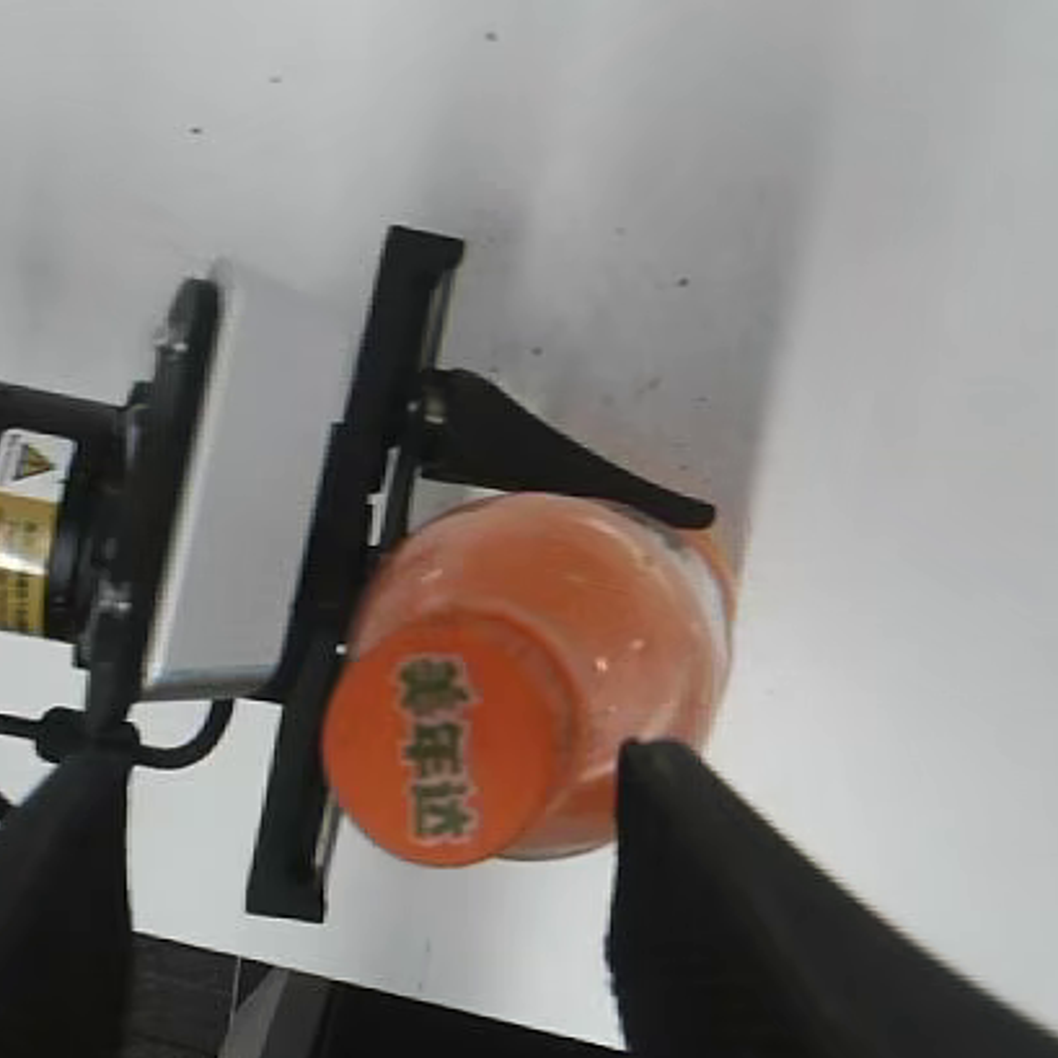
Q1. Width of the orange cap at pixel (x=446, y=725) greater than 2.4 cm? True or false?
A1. True

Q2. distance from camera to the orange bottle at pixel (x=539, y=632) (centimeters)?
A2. 18.9 cm

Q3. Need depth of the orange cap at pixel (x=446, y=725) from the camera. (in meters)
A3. 0.177 m

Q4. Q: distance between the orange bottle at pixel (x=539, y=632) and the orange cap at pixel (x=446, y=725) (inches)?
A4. 0.9 in

